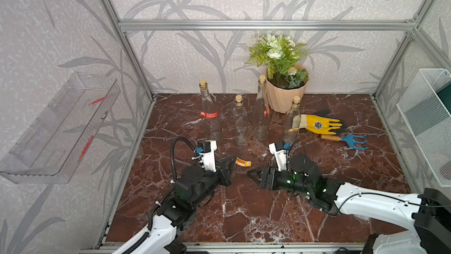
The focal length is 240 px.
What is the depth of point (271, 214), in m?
0.854
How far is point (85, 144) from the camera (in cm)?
65.4
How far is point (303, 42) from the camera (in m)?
1.051
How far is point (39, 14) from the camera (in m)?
0.633
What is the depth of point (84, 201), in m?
0.805
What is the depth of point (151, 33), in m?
1.010
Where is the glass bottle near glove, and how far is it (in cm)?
(293, 117), 107.5 cm
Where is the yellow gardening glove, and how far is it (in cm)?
(313, 123), 109.4 cm
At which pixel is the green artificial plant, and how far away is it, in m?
(280, 55), 0.958 m
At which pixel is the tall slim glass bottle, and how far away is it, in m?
(262, 117), 1.011 m
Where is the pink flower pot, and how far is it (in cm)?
(279, 99), 106.5 cm
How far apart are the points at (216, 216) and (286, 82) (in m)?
0.639
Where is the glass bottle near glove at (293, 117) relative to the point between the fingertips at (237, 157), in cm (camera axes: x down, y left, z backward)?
-12.7, -23.2, -29.3
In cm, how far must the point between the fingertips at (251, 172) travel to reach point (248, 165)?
3.3
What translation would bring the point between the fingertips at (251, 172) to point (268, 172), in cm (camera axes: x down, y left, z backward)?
-1.8, -5.1, 7.3
